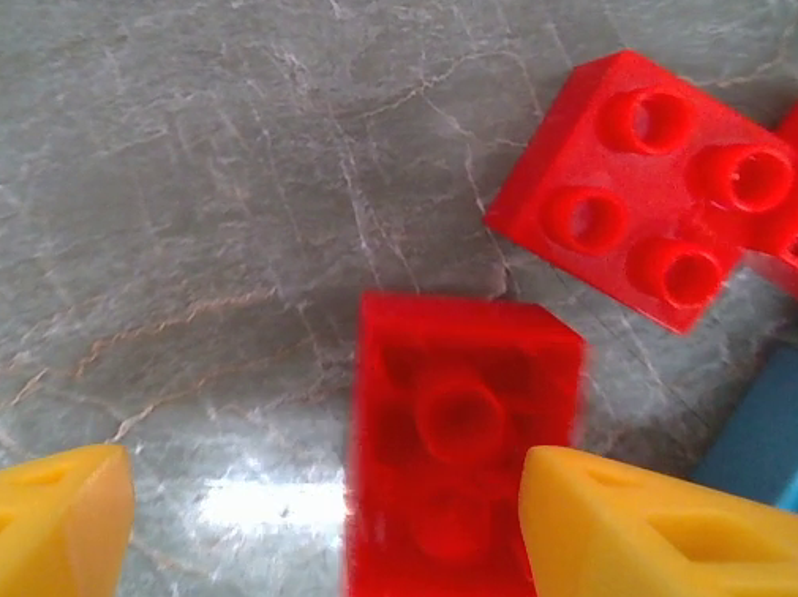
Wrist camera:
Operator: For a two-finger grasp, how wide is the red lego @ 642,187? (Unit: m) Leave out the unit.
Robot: 0.035
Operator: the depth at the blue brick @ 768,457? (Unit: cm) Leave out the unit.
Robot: 10.0
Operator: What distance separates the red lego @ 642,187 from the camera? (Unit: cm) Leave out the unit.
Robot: 9.0
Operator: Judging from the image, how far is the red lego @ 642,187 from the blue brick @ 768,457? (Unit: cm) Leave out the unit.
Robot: 5.1
